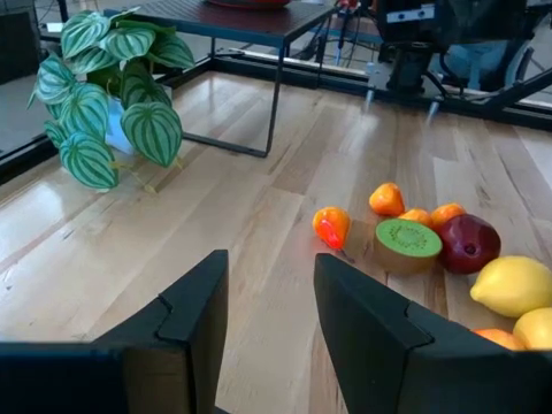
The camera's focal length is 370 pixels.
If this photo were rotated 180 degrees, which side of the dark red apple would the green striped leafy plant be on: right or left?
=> right
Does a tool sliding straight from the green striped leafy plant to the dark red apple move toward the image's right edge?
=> yes
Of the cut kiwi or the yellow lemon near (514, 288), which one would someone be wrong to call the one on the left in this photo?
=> the yellow lemon
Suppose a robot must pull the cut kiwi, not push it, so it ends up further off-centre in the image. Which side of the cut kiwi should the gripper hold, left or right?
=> right
